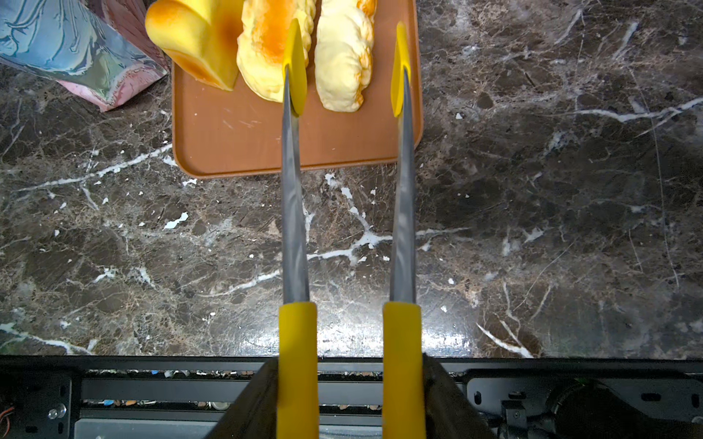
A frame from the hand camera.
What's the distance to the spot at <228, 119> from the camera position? ~27.6 cm.
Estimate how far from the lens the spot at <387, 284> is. ~25.2 cm.
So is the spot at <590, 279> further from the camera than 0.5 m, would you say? No.
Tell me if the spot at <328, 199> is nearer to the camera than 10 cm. No.
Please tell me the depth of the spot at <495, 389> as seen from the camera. ~22.8 cm.
